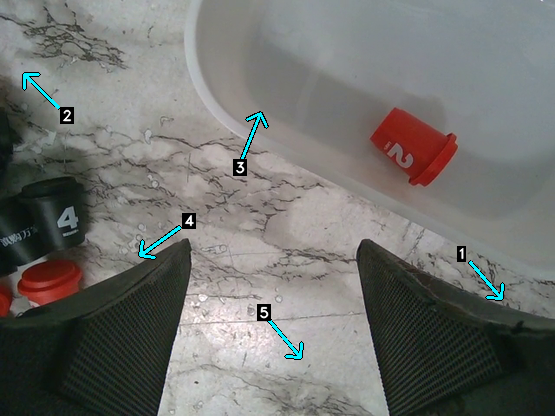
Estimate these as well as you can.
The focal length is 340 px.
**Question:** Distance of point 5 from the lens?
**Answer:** 25.1 cm

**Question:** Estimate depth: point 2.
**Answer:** 22.4 cm

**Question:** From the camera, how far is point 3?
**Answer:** 22.1 cm

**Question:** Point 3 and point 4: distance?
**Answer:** 13.0 cm

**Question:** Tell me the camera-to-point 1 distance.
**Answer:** 23.8 cm

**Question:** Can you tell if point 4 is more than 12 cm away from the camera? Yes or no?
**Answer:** yes

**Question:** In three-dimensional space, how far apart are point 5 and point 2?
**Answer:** 27.3 cm

